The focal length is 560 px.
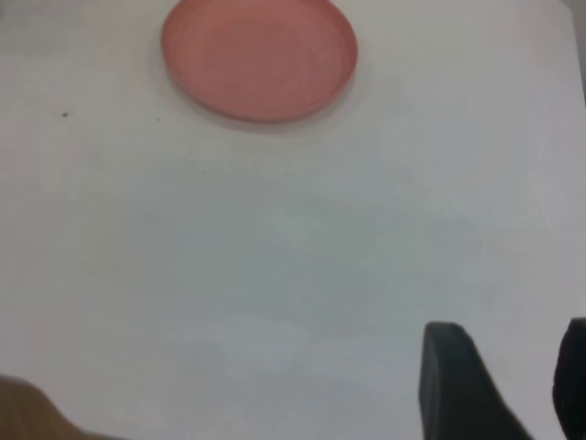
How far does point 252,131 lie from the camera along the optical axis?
54.1 cm

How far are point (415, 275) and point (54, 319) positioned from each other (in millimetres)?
293

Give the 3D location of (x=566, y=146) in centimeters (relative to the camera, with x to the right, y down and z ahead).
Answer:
(27.8, -7.8, 56.1)

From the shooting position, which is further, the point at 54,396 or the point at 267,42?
the point at 267,42

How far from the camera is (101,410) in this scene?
404mm

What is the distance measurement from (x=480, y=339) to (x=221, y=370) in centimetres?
20.8

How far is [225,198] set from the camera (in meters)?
0.500

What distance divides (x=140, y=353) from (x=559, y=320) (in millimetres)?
340

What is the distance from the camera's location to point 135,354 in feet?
1.394

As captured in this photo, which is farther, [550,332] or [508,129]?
[508,129]

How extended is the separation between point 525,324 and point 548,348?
0.96 inches

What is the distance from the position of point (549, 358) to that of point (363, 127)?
0.266m

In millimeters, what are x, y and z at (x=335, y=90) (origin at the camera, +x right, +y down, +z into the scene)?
(48, -136, 566)

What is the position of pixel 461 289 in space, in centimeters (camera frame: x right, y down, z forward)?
(14.7, 5.4, 47.3)

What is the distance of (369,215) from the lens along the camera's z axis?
1.649 feet

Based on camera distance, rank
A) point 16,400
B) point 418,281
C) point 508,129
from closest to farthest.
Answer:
1. point 16,400
2. point 418,281
3. point 508,129

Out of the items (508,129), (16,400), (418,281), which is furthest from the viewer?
(508,129)

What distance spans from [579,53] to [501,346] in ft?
1.290

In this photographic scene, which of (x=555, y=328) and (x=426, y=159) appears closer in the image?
(x=555, y=328)

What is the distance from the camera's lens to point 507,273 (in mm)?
484

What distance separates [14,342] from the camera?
423mm

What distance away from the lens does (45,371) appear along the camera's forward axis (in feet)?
1.359

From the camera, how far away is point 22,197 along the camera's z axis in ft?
1.590
